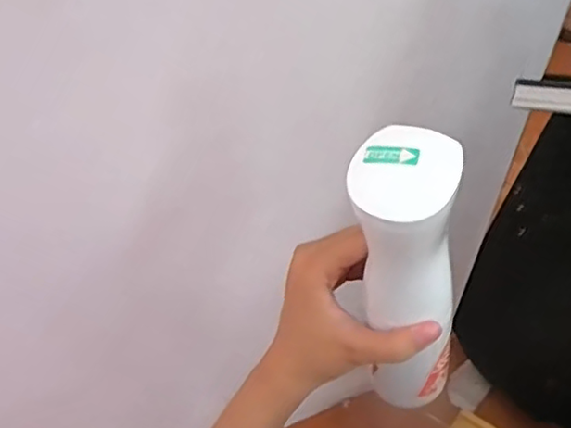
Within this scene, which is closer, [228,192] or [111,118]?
[111,118]

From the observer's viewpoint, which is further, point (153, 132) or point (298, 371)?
point (153, 132)

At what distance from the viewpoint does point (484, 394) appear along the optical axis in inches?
60.80

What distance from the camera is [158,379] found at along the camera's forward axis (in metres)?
0.95

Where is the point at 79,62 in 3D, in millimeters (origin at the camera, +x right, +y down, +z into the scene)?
(-138, -103, 489)

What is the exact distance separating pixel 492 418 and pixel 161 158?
1.23m

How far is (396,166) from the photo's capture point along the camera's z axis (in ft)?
0.93

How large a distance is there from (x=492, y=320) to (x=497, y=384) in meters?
0.17

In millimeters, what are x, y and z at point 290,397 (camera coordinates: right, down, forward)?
(3, 113, 384)

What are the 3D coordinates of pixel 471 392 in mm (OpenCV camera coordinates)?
(481, 465, 1561)

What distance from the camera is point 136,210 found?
67.8 centimetres

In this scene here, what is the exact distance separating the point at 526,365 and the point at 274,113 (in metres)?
1.18

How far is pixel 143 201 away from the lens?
2.193ft

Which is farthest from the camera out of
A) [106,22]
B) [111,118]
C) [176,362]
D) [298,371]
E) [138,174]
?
[176,362]

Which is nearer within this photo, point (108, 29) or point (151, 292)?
point (108, 29)

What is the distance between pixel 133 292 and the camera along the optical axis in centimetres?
78.9

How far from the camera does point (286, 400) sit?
384 millimetres

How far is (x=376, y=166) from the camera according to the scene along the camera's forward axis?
28.8 centimetres

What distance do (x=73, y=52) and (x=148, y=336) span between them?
47.4cm

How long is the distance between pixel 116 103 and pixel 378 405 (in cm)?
119.3

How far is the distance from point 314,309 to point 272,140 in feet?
0.99

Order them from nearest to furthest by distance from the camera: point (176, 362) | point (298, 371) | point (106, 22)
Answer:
point (298, 371) → point (106, 22) → point (176, 362)

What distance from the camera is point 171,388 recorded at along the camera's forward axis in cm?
96.2
